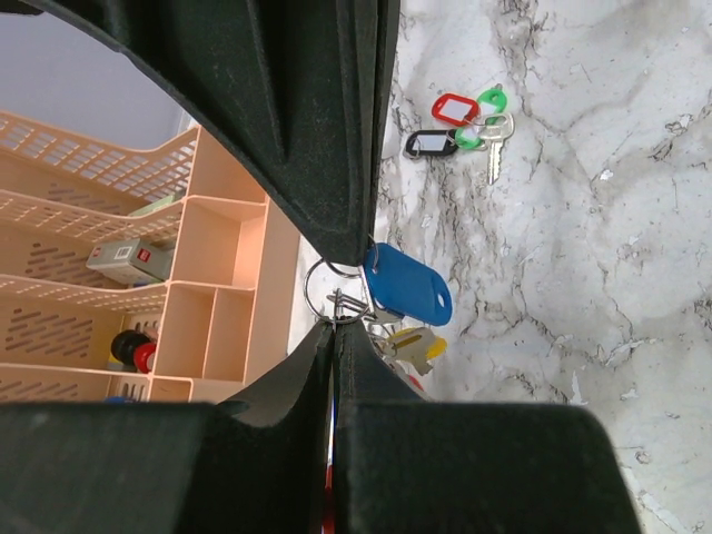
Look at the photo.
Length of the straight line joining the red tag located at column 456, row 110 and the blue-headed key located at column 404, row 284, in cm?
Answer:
approximately 23.4 centimeters
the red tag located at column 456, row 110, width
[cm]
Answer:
approximately 2.3 centimeters
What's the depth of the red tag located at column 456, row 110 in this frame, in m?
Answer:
approximately 0.334 meters
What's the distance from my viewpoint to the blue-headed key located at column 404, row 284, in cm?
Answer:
approximately 14.8 centimeters
